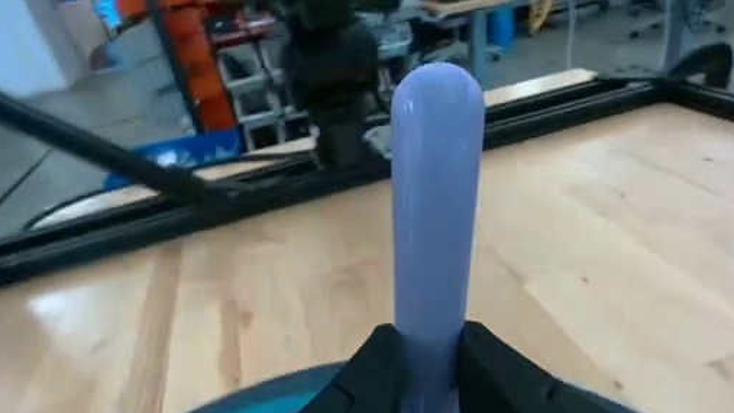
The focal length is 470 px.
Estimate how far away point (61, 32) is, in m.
4.069
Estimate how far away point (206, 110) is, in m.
2.225
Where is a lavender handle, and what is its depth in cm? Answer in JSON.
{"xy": [432, 187], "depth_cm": 8.5}
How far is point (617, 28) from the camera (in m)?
3.887
